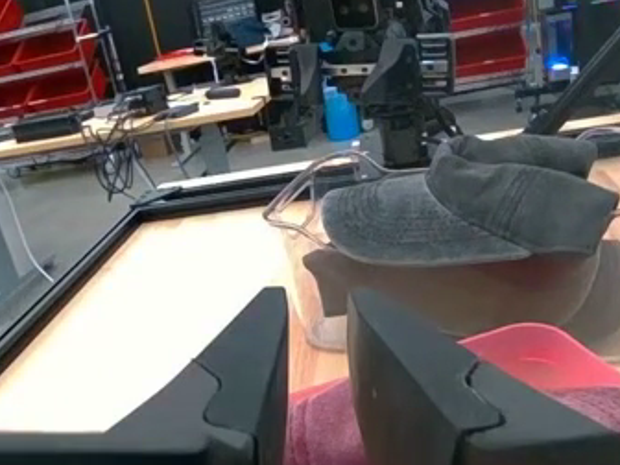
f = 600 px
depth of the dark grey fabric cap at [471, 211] about 36.9 centimetres
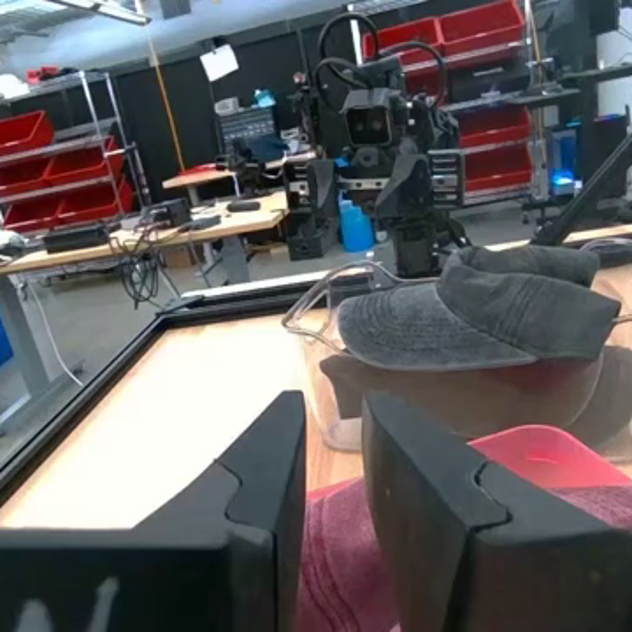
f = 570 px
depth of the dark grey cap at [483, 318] about 36.8 centimetres
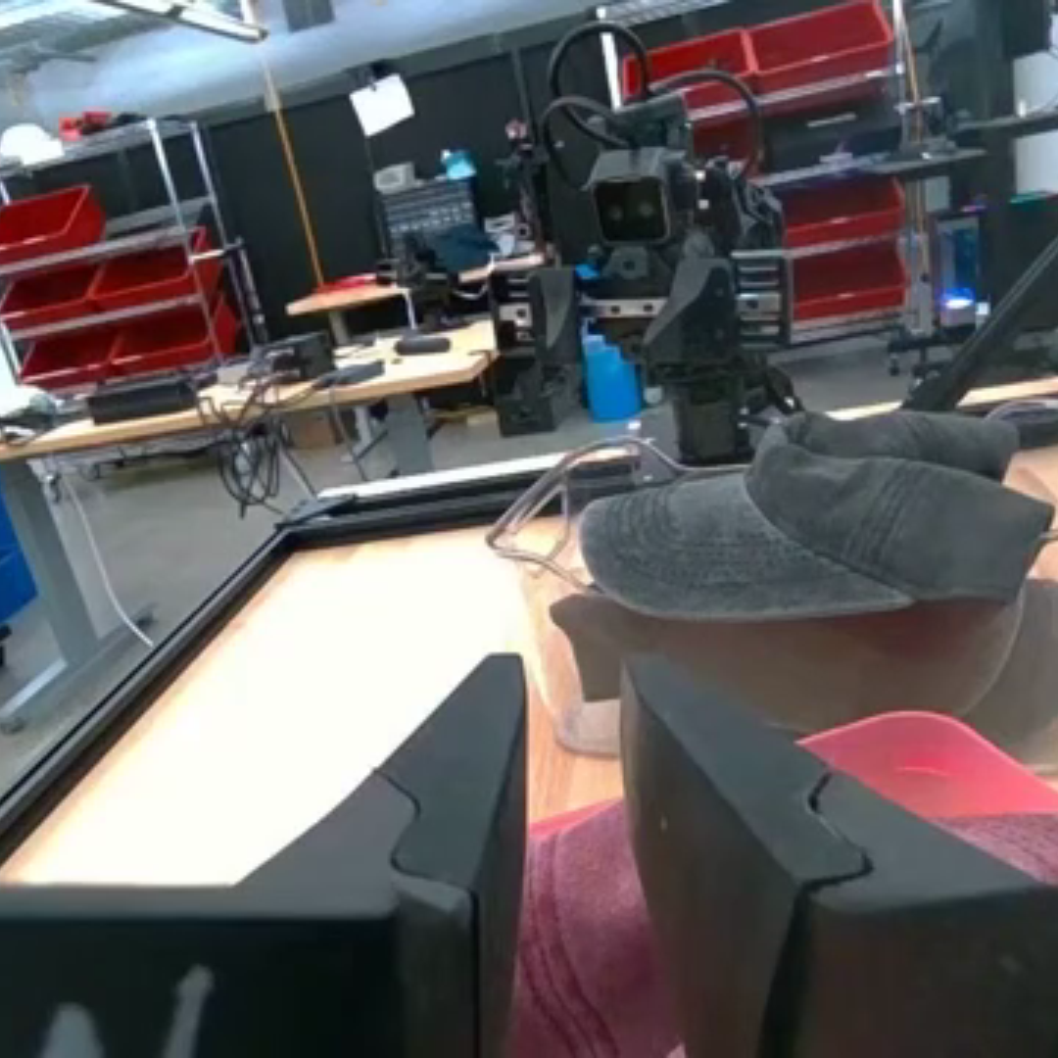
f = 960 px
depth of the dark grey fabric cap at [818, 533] about 36.9 centimetres
